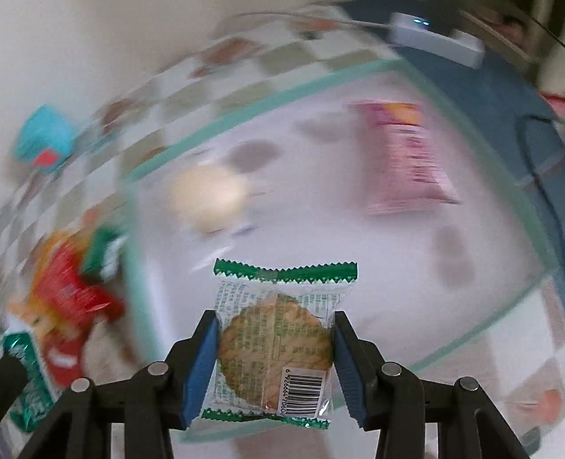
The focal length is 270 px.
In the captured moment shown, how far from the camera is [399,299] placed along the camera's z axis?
0.17 metres

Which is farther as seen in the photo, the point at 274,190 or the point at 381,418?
the point at 274,190

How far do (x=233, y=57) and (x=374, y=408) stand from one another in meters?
0.38

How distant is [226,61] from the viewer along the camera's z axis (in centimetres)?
30.6

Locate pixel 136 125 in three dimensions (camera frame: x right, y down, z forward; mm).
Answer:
(-187, -139, 301)

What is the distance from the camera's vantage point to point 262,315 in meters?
0.11

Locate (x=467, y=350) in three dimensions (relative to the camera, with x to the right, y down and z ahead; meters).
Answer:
(0.129, 0.080, 0.142)

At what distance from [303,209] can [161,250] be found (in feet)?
0.41

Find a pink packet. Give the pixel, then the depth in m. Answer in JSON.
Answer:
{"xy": [408, 154], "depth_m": 0.162}

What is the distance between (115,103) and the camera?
0.34m

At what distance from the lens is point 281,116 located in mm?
235

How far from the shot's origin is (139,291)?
18.3cm

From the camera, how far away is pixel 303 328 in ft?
0.36

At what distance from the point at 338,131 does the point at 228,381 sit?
0.21 meters

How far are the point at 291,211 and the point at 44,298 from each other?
24.3cm

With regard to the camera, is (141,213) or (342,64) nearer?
(141,213)

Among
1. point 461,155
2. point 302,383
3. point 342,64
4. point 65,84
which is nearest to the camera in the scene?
point 302,383

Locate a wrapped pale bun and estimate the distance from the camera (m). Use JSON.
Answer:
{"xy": [209, 196], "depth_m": 0.180}

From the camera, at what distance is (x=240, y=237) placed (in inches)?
8.06
